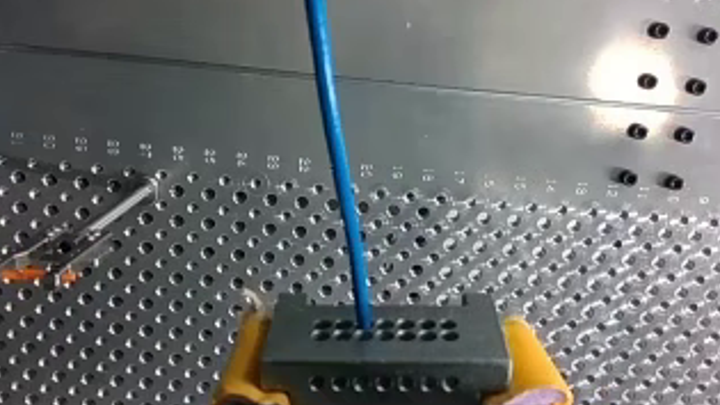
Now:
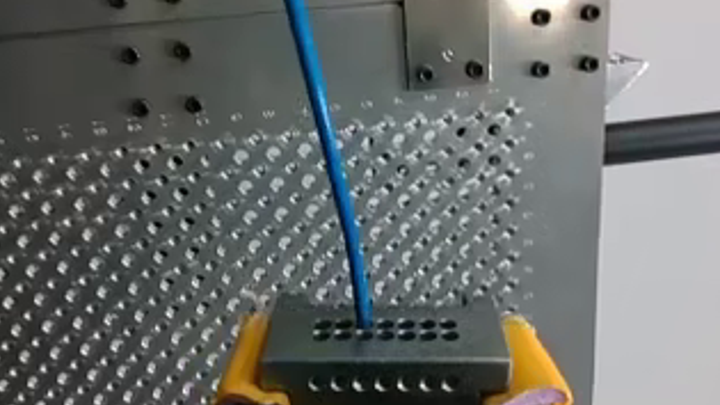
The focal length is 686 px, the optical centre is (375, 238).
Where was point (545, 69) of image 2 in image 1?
out of view
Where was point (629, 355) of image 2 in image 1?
out of view
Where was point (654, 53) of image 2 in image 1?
out of view
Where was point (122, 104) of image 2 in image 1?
[610, 170]
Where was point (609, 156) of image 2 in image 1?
out of view
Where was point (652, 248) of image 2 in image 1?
out of view
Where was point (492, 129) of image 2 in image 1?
out of view
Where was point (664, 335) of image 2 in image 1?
out of view
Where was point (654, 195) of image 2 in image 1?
out of view
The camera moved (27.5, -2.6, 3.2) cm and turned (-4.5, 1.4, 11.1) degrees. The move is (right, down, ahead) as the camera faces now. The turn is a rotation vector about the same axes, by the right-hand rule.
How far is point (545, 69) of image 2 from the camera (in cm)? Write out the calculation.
Match in image 1: out of view, so can't triangulate
Depth ≈ 42.2 cm
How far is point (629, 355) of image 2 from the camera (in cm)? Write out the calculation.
Match in image 1: out of view, so can't triangulate
Depth ≈ 53.0 cm
